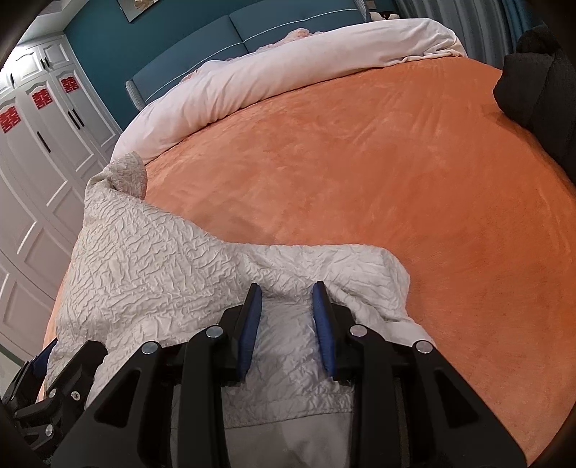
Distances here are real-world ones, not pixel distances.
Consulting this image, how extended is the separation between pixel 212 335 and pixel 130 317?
0.187 ft

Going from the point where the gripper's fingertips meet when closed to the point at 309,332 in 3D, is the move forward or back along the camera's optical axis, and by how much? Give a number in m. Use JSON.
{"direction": "back", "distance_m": 0.034}

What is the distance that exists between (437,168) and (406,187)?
0.151 feet

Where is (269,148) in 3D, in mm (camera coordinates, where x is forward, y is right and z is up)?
(334, -29, 138)

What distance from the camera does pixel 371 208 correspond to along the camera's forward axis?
0.586ft

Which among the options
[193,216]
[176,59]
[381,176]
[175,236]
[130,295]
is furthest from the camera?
[176,59]

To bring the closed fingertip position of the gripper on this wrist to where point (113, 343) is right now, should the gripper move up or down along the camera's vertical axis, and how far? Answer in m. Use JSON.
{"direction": "down", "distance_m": 0.021}

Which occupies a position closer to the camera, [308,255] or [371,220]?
[308,255]

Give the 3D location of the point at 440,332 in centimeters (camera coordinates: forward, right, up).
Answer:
(9.8, 9.0, -5.7)

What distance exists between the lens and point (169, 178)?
0.470 m

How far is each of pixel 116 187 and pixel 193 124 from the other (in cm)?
67.5

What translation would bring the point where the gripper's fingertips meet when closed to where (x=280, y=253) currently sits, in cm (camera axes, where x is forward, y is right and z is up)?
(1.3, -0.6, 2.5)

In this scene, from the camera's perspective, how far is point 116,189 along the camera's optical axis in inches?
6.05

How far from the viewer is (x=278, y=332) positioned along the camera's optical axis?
97mm

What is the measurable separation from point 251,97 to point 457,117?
600 millimetres

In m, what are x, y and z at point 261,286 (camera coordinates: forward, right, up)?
(0.122, -0.015, -0.029)

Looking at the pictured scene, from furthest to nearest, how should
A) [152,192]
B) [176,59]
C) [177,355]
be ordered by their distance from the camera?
1. [176,59]
2. [152,192]
3. [177,355]

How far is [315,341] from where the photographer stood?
90 millimetres

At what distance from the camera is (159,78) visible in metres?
1.140

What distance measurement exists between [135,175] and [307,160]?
200mm

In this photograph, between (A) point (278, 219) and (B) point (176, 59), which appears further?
(B) point (176, 59)

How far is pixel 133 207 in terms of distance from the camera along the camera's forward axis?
12.6cm

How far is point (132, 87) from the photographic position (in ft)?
3.699

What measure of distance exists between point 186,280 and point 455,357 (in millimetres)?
159

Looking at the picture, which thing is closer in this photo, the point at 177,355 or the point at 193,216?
the point at 177,355

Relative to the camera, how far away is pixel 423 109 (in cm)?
25.8

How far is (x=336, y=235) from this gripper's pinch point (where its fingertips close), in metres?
0.070
